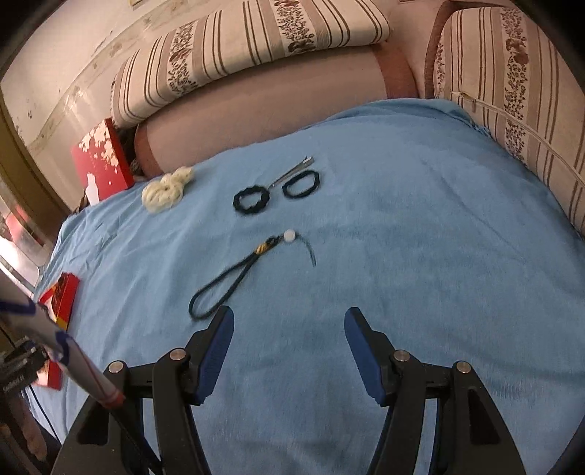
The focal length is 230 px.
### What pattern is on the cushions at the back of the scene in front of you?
Stripes with ornate patterned bands

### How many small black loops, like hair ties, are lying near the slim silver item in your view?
There are two small black loops near it.

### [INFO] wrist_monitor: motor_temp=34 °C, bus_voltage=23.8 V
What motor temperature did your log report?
34 °C

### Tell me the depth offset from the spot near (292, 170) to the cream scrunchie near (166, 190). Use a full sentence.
The distance from the camera to the cream scrunchie near (166, 190) exceeds that to the spot near (292, 170) by 5.5 cm.

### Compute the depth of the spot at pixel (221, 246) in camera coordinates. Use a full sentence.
From where the picture was taken, the spot at pixel (221, 246) is about 26.6 cm away.

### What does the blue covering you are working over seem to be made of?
It seems to be made of woven fabric.

